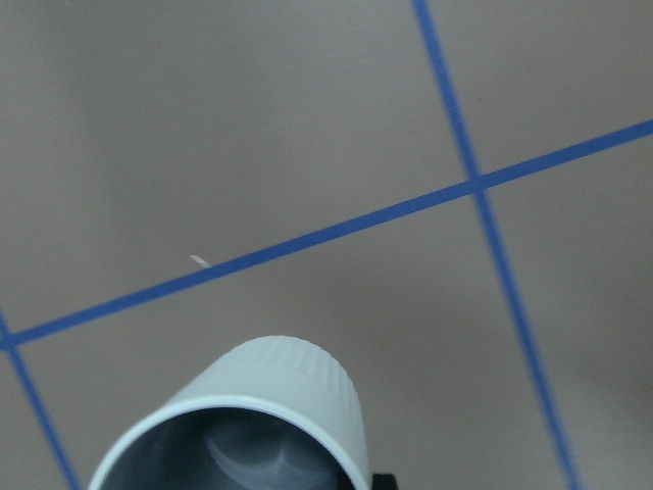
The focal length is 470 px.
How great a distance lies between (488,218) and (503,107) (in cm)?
7.9

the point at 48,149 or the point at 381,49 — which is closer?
the point at 381,49

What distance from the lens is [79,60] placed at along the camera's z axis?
13.63 inches

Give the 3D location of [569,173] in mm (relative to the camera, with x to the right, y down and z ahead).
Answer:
(173, -50, 337)

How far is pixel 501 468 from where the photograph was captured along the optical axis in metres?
0.369

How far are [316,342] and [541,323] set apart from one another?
169 millimetres

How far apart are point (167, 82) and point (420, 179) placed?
0.649ft

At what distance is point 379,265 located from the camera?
354 mm

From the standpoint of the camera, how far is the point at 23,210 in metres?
0.364

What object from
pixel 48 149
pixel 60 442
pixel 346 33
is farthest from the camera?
pixel 60 442

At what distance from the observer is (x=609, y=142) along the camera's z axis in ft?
1.092

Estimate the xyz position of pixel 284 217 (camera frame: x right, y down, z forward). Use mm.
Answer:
(-33, -19, 353)

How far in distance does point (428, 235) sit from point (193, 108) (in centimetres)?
19.6

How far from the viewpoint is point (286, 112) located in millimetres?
343

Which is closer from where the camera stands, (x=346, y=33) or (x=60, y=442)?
(x=346, y=33)

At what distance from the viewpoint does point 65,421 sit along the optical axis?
385 millimetres

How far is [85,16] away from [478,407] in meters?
0.413

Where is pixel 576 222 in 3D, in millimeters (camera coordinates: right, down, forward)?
(180, -16, 341)

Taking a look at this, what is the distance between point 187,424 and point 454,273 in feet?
0.756

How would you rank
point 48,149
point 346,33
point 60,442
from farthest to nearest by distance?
point 60,442 → point 48,149 → point 346,33

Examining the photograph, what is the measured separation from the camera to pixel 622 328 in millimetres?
350

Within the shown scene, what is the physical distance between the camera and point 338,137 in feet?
1.126

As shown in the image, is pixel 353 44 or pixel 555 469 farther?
pixel 555 469
